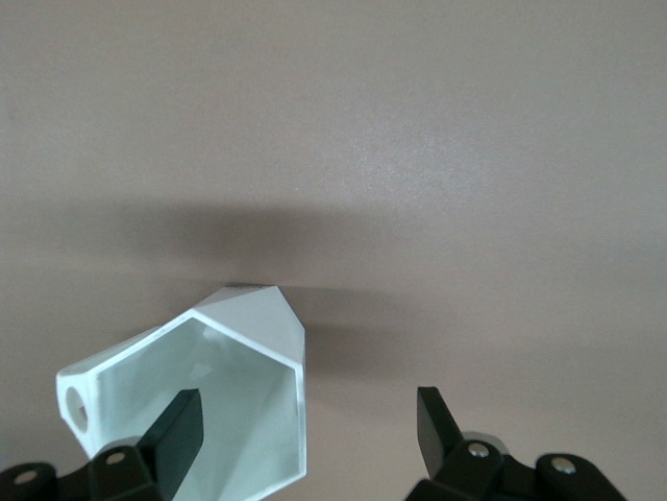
Judging by eye, the cup @ (x=225, y=386) is 23 centimeters from the camera.
Out of the surface at (x=547, y=123) and the surface at (x=72, y=478), closest to the camera is the surface at (x=72, y=478).
The distance from the camera to the surface at (x=80, y=242) is 24 centimeters.
Measured point to point, the cup @ (x=225, y=386) and the surface at (x=80, y=242) are 12 centimeters apart.
Along the camera's viewing axis, the surface at (x=317, y=403) is 25 centimeters out.
Looking through the camera, the surface at (x=376, y=238) is about 24 centimeters away.
